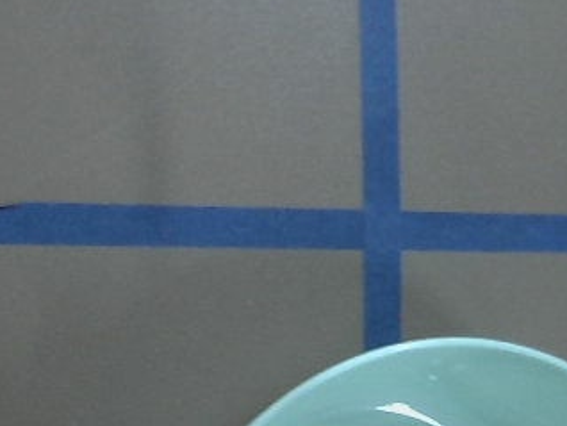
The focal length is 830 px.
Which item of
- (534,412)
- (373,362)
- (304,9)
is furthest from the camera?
(304,9)

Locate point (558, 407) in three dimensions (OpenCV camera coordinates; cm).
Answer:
(5.9, 4.2, 18.4)

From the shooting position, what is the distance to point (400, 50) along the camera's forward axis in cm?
21.9

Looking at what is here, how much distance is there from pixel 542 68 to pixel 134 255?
0.388 ft

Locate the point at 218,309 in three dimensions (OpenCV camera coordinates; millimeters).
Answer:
(-16, 23, 198)

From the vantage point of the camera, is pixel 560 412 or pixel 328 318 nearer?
pixel 560 412

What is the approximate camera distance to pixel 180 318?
195 millimetres

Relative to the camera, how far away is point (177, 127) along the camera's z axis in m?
0.200

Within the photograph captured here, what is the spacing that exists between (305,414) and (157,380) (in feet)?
0.116

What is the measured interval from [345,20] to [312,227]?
0.174ft

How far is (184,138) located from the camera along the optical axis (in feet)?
0.658

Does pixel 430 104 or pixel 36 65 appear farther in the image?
pixel 430 104

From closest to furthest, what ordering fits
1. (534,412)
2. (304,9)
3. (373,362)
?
1. (373,362)
2. (534,412)
3. (304,9)

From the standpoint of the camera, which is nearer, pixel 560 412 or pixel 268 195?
pixel 560 412

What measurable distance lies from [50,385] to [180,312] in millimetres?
35

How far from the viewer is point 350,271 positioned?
0.684 ft

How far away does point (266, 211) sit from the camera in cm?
20.4

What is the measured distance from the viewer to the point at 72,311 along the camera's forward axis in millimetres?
189

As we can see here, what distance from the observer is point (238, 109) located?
0.205 meters

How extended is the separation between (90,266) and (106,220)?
0.012m

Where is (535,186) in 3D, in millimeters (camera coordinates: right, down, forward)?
(65, -7, 225)

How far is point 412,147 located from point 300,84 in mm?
33

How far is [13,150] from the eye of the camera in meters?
0.189
